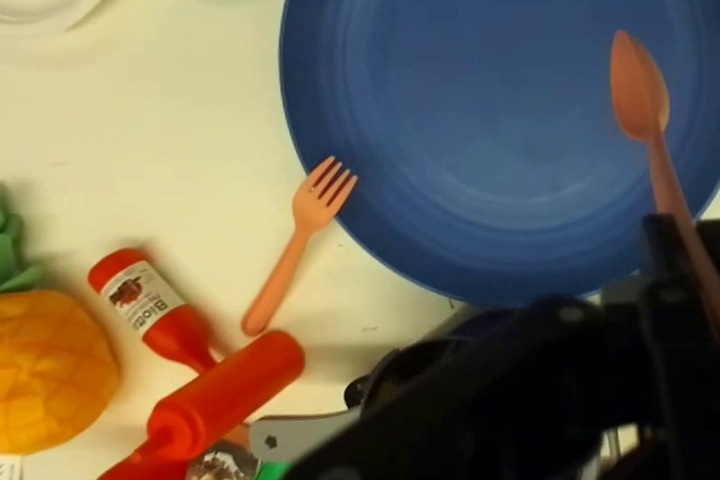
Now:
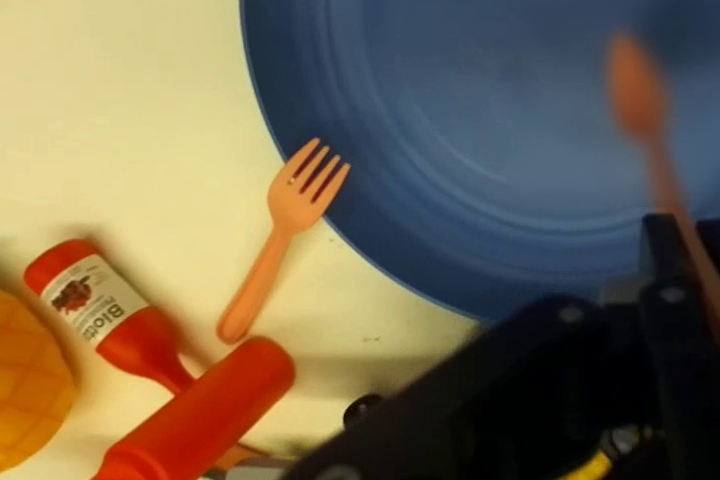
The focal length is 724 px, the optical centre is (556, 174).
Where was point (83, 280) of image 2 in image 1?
[135, 280]
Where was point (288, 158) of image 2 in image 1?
[310, 172]
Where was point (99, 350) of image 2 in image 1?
[144, 338]
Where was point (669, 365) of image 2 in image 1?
on the gripper
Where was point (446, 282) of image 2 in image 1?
[431, 271]
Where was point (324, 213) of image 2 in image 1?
[336, 215]
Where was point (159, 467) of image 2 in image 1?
[198, 417]
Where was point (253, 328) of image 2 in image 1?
[272, 322]
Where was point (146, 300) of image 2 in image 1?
[183, 299]
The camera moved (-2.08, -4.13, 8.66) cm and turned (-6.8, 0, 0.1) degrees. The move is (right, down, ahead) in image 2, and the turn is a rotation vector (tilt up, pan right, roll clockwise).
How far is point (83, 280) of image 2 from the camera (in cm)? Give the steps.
Match in image 1: (135, 280)
Lens distortion: small
Corrected for the turn = (135, 280) rotated by (6.8, 0, -0.1) degrees = (139, 194)
Shift in y = 194 − 280 = -86 px
Pixels from centre = 194 − 174 = 20 px
Depth = (focal length × move down − pixels from centre × move ahead) / shift = (724 × (-4.13) − 20 × 8.66) / (-86) = (-2990.12 − 173.2) / (-86) = -3163.32 / (-86) = 36.8 cm
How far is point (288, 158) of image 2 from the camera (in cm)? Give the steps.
Match in image 1: (310, 172)
Lens distortion: small
Corrected for the turn = (310, 172) rotated by (6.8, 0, -0.1) degrees = (308, 86)
Shift in y = 86 − 158 = -72 px
Pixels from centre = 86 − 174 = -88 px
Depth = (focal length × move down − pixels from centre × move ahead) / shift = (724 × (-4.13) − (-88) × 8.66) / (-72) = (-2990.12 − (-762.08)) / (-72) = -2228.04 / (-72) = 30.9 cm
